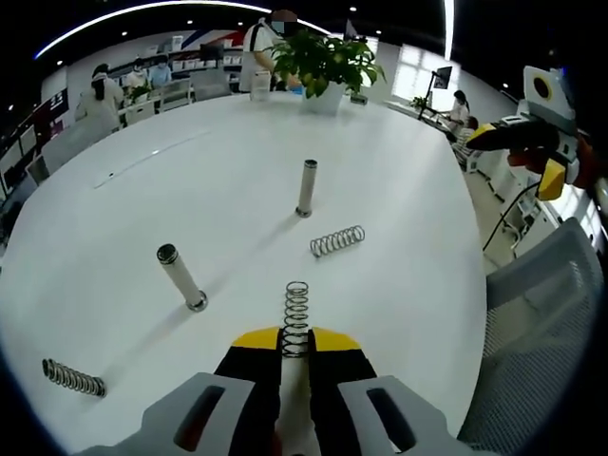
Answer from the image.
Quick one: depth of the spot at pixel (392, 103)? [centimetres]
About 256.2 cm
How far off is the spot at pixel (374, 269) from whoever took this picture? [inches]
About 6.5 in
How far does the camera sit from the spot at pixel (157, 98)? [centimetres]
About 171.8 cm
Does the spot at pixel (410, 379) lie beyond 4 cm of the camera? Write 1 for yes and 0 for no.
1
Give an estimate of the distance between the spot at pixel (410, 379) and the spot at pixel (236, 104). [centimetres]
About 90.1 cm
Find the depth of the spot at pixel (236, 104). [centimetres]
About 65.2 cm
